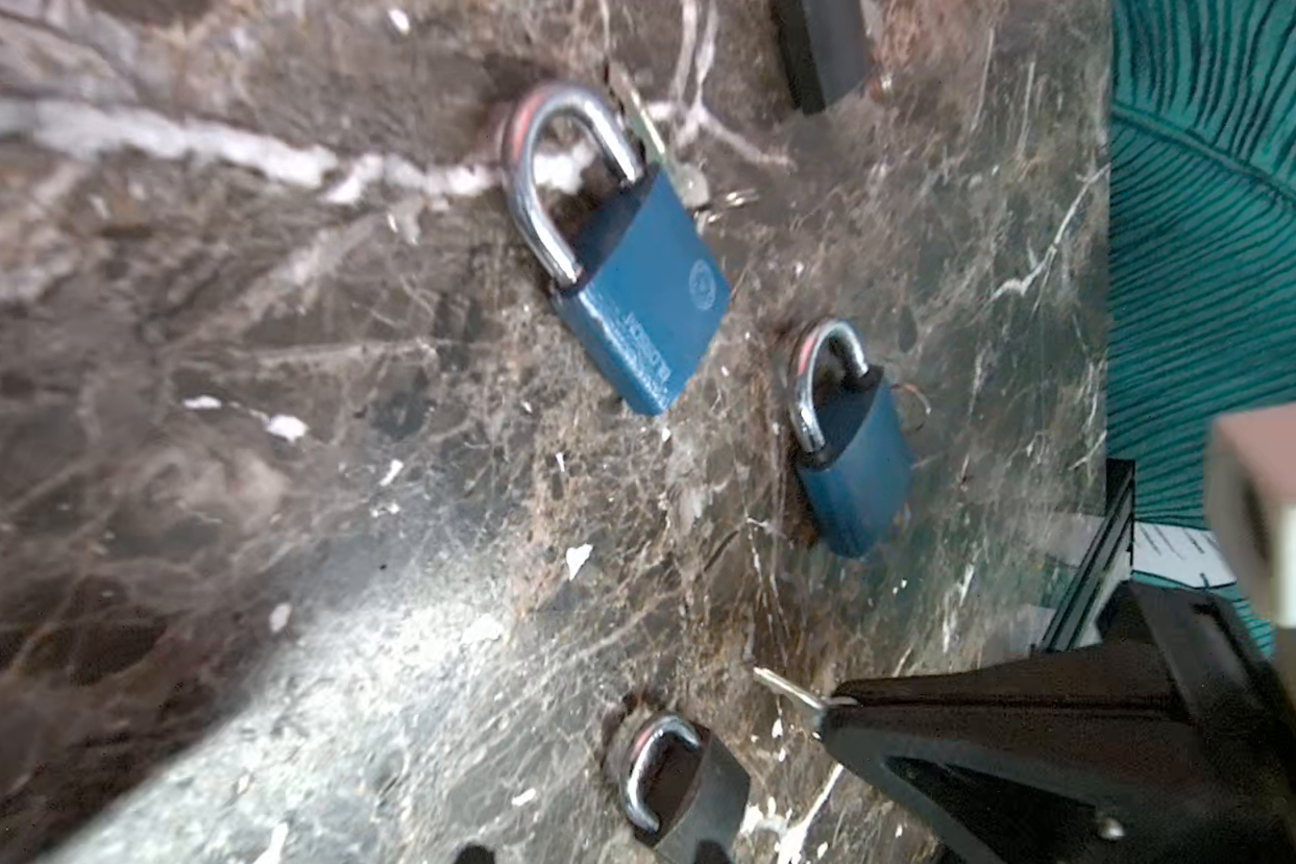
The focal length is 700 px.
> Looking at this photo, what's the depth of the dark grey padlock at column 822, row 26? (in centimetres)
about 19 cm
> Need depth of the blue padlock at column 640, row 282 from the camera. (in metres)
about 0.14 m
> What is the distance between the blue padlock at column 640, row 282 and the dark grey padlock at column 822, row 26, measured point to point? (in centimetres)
about 10 cm
